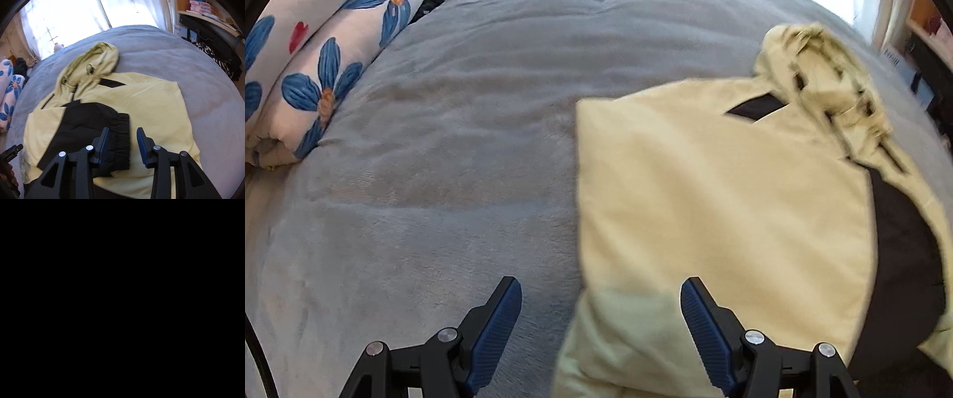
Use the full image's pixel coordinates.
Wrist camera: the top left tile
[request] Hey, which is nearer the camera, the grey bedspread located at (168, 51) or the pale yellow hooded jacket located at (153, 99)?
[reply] pale yellow hooded jacket
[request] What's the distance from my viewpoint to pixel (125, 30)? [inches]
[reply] 23.4
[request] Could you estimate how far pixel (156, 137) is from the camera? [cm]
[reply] 15.7
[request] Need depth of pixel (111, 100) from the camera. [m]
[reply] 0.226
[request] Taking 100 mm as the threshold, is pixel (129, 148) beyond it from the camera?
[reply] Yes.
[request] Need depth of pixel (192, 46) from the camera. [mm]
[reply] 356
